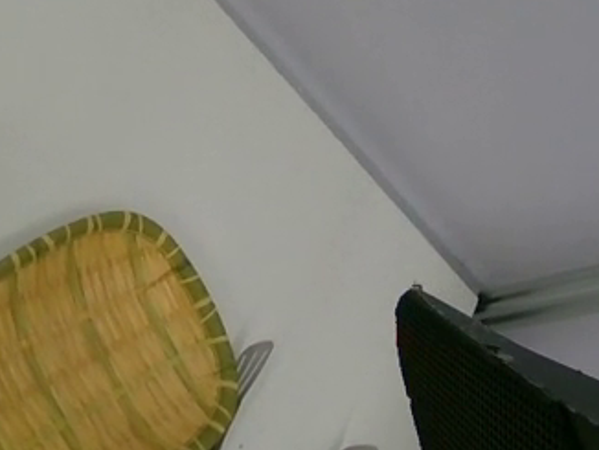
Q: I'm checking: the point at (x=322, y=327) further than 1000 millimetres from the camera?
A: no
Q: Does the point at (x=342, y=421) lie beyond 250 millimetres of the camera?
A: yes
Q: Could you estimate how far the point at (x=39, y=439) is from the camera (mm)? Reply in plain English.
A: About 402 millimetres.
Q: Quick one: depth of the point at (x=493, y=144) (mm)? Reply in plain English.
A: Its depth is about 637 millimetres.
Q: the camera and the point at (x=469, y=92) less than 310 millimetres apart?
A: no
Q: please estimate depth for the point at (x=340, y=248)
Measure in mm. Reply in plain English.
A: That's 633 millimetres.
